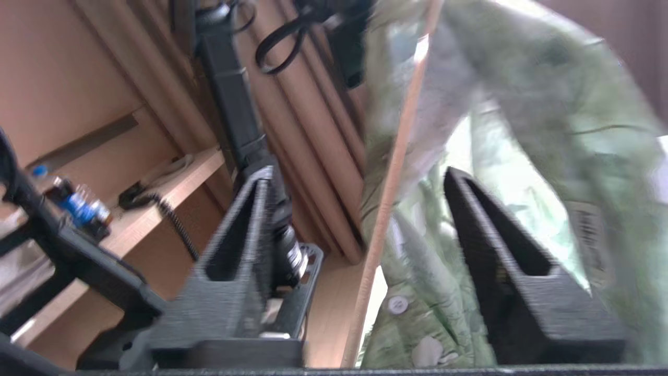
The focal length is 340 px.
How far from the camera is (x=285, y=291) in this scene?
0.62 m

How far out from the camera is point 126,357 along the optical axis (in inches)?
10.28

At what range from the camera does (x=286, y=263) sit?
615 mm

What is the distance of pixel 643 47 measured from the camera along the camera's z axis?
1194 millimetres

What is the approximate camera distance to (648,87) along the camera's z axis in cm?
122.0
